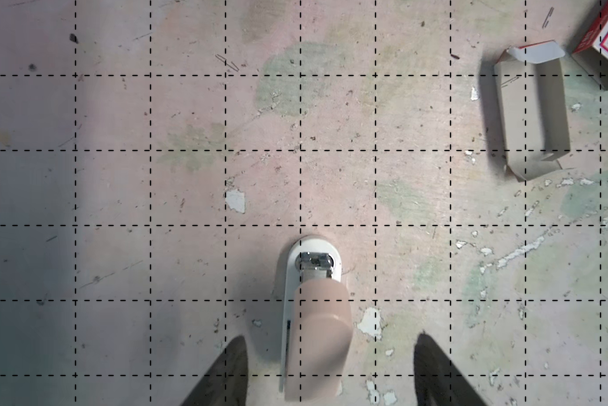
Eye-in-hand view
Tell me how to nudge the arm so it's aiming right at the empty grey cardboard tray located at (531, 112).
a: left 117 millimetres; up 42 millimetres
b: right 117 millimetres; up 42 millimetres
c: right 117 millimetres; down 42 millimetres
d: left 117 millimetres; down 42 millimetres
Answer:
b
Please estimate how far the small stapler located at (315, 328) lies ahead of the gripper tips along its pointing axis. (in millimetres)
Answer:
17 millimetres
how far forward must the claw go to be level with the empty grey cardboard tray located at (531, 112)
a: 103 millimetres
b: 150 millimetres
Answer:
a
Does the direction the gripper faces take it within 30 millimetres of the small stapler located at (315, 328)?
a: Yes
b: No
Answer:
a
